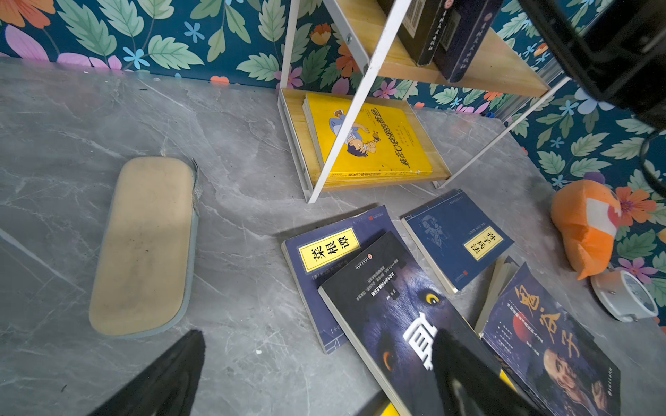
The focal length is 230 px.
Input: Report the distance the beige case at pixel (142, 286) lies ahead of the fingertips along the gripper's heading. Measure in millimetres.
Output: 95 mm
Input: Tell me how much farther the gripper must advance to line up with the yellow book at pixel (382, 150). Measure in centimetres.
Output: 32.8 cm
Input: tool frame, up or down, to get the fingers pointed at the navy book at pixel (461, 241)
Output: down
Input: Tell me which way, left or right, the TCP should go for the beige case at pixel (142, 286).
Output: left
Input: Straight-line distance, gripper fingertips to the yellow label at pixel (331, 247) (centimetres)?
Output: 21.9 cm
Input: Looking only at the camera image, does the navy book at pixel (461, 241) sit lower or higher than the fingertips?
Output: higher
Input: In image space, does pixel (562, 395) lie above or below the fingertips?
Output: below
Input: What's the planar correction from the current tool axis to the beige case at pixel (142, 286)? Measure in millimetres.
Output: left: 153 mm, down: 60 mm
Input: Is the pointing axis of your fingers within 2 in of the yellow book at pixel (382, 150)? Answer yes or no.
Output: no
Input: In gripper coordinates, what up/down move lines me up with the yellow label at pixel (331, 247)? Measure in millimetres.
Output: down: 94 mm
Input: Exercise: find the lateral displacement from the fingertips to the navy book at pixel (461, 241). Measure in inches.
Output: right: 9.8 in
